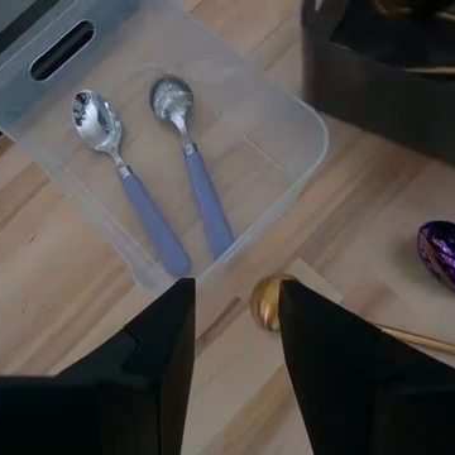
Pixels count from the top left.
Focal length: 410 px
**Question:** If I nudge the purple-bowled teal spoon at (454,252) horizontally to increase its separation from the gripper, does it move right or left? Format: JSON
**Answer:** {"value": "right"}

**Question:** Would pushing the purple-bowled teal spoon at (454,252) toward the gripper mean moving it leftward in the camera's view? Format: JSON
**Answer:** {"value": "yes"}

